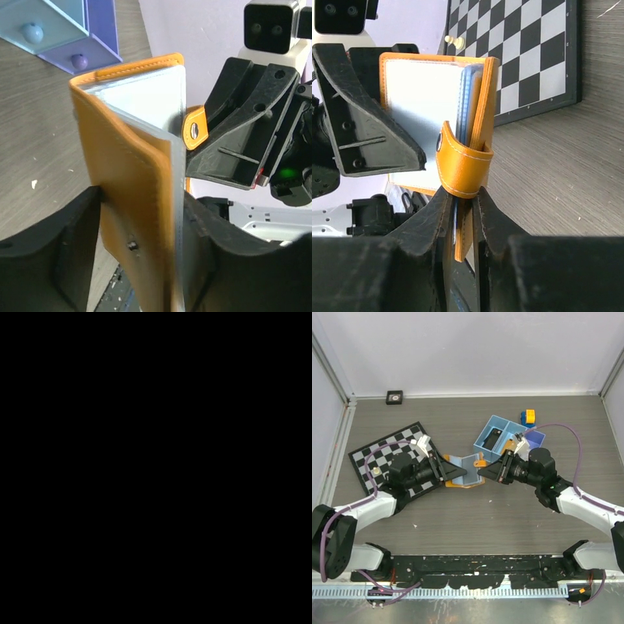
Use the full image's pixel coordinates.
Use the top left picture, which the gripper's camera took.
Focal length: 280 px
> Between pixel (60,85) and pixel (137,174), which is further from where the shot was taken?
pixel (60,85)
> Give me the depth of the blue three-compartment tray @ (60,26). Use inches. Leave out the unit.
10.5
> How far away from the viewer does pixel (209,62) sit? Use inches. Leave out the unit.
27.7
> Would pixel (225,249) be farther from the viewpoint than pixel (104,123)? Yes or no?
No
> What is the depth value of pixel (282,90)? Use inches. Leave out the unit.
8.3
